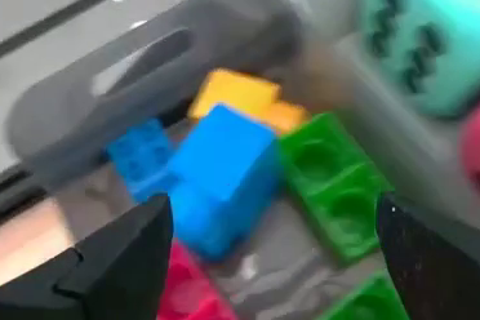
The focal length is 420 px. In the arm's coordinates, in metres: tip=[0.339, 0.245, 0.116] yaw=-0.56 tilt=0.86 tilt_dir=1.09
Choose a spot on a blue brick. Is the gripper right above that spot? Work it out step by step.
Blue brick: pixel (223, 174)
Spot straight below the gripper: (274, 281)
Error right in the image ≈ -0.018 m
Error up in the image ≈ 0.033 m
Image right, in the arm's axes = (cos(yaw), sin(yaw)) = (cos(-0.56), sin(-0.56)) = (0.847, -0.531)
Image up, in the arm's axes = (-sin(yaw), cos(yaw)) = (0.531, 0.847)
Move = error right × image right + error up × image up = -0.018 × (0.847, -0.531) + 0.033 × (0.531, 0.847) = (0.002, 0.038) m
Goal = tip + move = (0.339, 0.245) + (0.002, 0.038) = (0.341, 0.283) m
Length of the move = √(0.002² + 0.038²) = 0.038 m
Lined up (within 0.02 m)? 0.038 ≥ 0.02, so no
